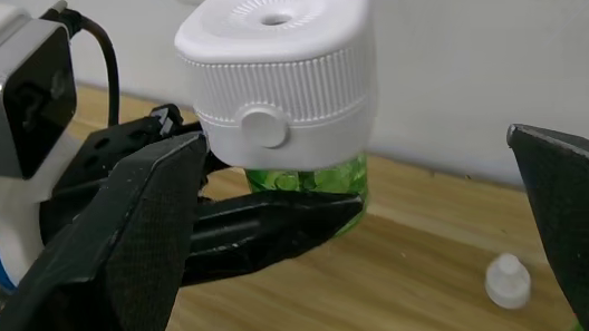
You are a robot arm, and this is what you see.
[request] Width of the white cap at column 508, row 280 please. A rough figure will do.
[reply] Roughly 3cm.
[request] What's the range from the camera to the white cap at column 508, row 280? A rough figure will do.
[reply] Roughly 27cm from the viewpoint.
